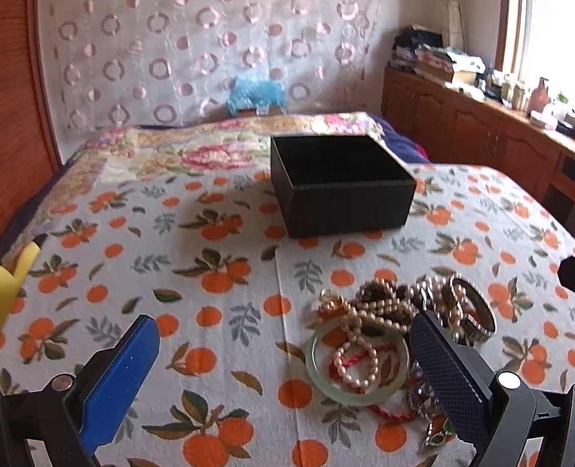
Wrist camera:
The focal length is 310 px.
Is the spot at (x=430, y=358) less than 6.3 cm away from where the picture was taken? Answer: nope
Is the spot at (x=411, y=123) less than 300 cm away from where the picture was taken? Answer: yep
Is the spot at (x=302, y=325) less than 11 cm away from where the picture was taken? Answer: nope
